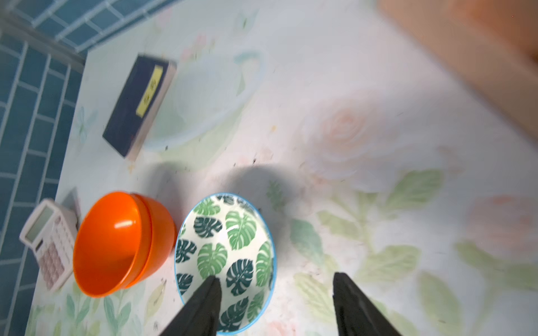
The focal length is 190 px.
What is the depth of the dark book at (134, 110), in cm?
35.9
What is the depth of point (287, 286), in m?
0.21
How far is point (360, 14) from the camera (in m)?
0.23
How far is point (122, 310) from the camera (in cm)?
30.8
